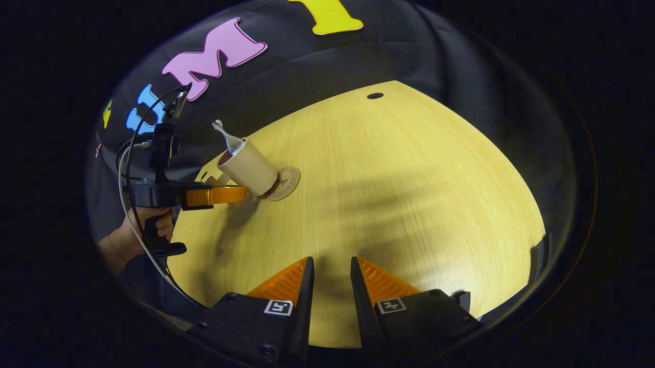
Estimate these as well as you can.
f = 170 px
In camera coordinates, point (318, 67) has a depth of 39.4 cm.
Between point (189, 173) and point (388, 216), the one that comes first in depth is point (388, 216).
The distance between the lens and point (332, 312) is 13.9 cm.
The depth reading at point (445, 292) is 10.3 cm.
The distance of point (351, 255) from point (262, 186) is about 20.1 cm.
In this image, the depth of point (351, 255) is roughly 18.0 cm.
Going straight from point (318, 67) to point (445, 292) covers 65.8 cm.
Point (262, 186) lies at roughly 28.1 cm from the camera.
